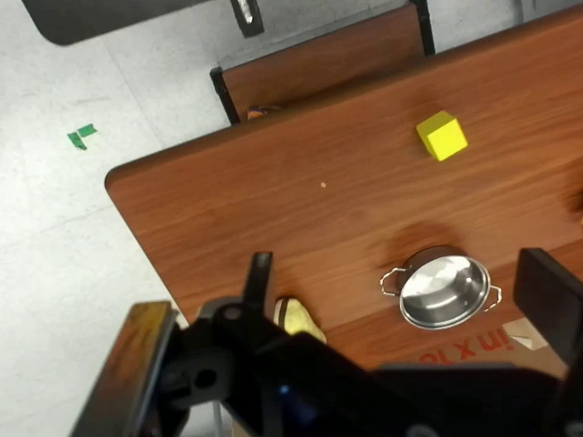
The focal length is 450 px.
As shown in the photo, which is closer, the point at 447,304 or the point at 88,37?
the point at 88,37

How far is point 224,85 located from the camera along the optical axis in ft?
3.50

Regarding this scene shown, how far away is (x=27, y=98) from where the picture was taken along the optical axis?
1.10m

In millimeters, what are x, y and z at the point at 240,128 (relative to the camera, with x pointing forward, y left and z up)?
(406, 46, 81)

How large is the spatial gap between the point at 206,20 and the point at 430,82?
79.7 centimetres

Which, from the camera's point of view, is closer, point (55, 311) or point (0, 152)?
point (0, 152)

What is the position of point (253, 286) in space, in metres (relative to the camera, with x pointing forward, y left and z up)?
(0.132, 0.011, -0.020)

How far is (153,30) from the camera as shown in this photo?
3.426 ft

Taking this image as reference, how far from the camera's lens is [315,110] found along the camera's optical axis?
0.40 m

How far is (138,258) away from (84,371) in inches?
19.52

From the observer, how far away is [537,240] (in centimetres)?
48.9

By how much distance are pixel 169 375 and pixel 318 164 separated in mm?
343

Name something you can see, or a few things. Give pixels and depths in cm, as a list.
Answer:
- toy (298, 317): 46.4 cm

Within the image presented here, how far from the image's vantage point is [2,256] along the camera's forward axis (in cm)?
129.2

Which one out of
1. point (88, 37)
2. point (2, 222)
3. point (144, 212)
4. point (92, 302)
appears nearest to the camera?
point (88, 37)

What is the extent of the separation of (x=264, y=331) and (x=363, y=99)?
12.76 inches

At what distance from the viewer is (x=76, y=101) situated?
3.632 feet

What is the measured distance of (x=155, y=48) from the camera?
1.06m
